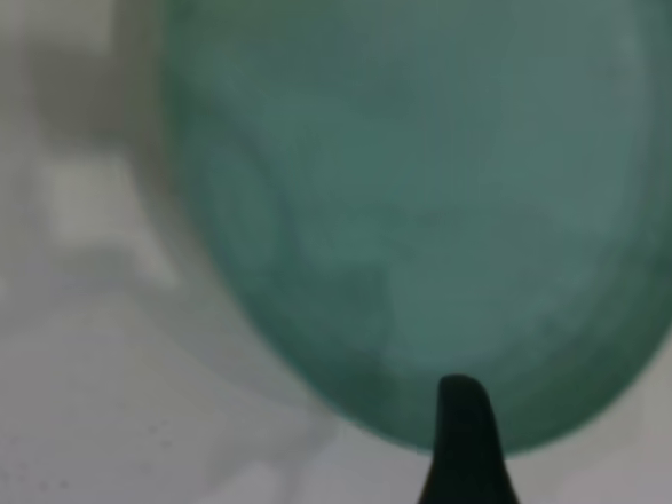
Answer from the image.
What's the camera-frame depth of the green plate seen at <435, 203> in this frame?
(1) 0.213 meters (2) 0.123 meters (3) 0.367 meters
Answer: (1) 0.213 meters
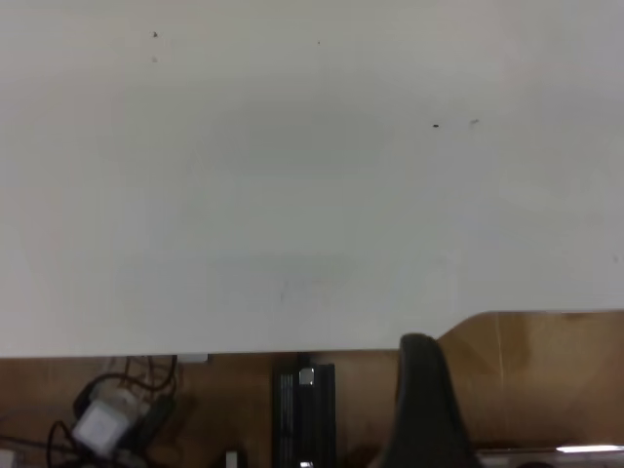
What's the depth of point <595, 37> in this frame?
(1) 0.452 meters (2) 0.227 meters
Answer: (1) 0.452 meters
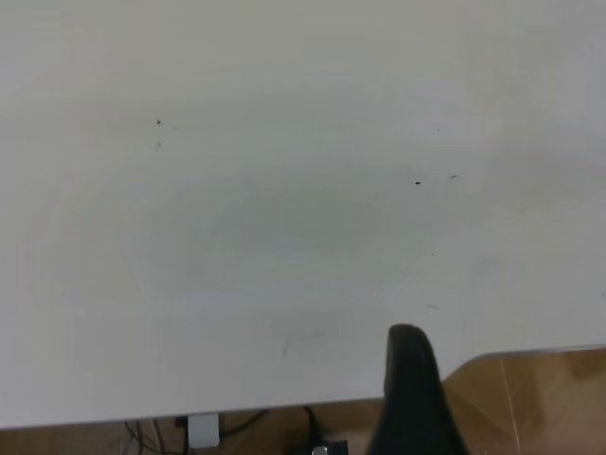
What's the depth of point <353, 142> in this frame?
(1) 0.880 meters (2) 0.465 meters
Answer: (2) 0.465 meters
